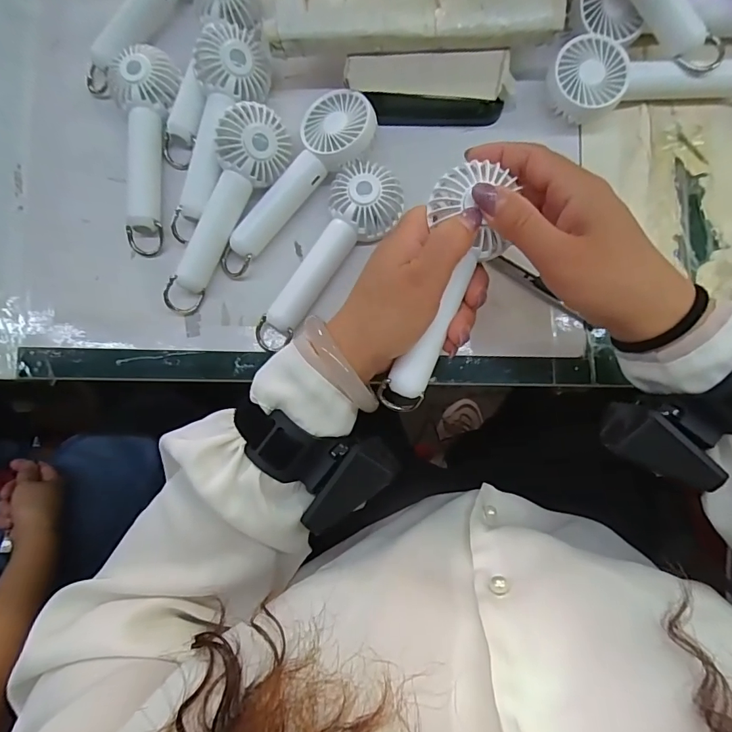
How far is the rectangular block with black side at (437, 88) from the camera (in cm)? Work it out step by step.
Endpoints: (345, 86), (512, 80)
True size: about 12.8 cm
Apparent size = sqrt((512 - 345)^2 + (86 - 80)^2) = 167 px
Focal length: about 450 px
Depth = focal length * true size / apparent size = 450 * 12.8 / 167 = 34.5 cm
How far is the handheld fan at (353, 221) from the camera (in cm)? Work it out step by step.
Endpoints: (374, 163), (275, 351)
True size: about 16.3 cm
Apparent size = sqrt((374 - 275)^2 + (351 - 163)^2) = 212 px
Depth = focal length * true size / apparent size = 450 * 16.3 / 212 = 34.6 cm
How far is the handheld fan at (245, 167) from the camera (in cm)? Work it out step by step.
Endpoints: (256, 101), (186, 315)
True size: about 17.3 cm
Apparent size = sqrt((256 - 186)^2 + (315 - 101)^2) = 225 px
Depth = focal length * true size / apparent size = 450 * 17.3 / 225 = 34.6 cm
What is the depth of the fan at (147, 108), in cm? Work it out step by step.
Endpoints: (156, 47), (133, 251)
True size: about 16.3 cm
Apparent size = sqrt((156 - 133)^2 + (251 - 47)^2) = 205 px
Depth = focal length * true size / apparent size = 450 * 16.3 / 205 = 35.8 cm
